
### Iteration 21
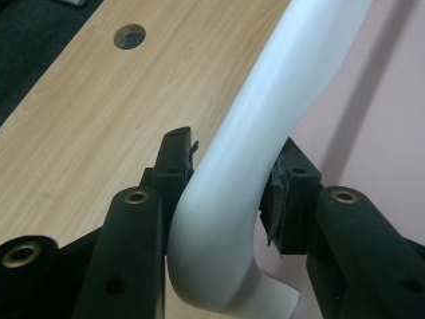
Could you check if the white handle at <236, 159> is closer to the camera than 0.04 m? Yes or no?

No.

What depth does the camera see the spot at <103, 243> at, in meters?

0.062 m or so.

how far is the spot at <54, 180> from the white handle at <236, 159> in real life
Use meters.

0.338 m


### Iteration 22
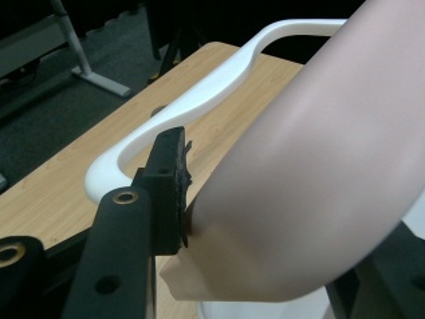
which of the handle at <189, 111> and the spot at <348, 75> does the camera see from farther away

The farther one is the handle at <189, 111>.

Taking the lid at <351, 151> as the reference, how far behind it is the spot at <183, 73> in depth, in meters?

0.519 m, approximately.

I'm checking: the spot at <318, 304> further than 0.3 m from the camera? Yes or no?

No.

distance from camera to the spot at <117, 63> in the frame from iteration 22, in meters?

That's 1.860 m.

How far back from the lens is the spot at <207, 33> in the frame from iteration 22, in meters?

The camera is 1.353 m from the spot at <207, 33> in the frame from iteration 22.

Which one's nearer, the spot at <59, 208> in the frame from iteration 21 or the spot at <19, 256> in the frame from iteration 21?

It looks like the spot at <19, 256> in the frame from iteration 21 is nearer.

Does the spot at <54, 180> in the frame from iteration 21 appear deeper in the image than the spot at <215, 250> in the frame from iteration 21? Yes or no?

Yes.

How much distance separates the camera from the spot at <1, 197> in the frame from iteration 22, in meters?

Roughly 0.399 m from the viewpoint.

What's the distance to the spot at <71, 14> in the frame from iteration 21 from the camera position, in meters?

1.394 m from the camera.

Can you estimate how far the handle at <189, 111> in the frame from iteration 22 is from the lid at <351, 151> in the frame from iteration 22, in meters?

Approximately 0.104 m.

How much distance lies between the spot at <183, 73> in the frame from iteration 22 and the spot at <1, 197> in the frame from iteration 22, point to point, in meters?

Around 0.372 m.

